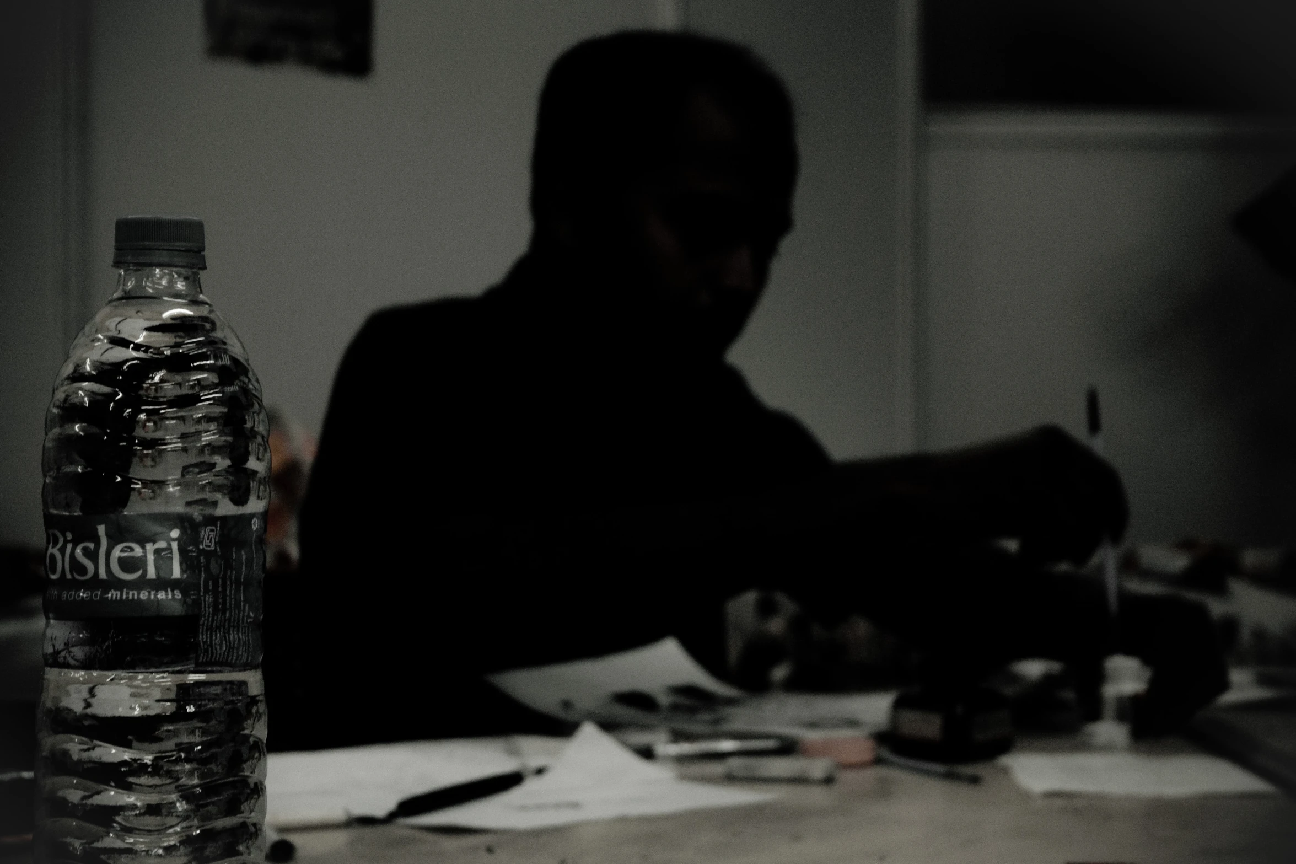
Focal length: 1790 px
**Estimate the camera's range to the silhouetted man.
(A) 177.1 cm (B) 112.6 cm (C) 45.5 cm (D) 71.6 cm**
B

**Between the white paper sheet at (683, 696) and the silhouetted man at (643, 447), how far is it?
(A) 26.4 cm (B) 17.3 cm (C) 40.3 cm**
B

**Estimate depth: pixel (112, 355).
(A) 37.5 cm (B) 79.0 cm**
B

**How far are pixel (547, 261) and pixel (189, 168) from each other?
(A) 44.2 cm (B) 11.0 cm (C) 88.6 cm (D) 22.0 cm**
D

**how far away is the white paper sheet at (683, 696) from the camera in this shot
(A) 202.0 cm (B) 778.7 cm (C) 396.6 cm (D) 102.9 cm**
D

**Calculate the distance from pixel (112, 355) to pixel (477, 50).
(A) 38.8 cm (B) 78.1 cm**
A

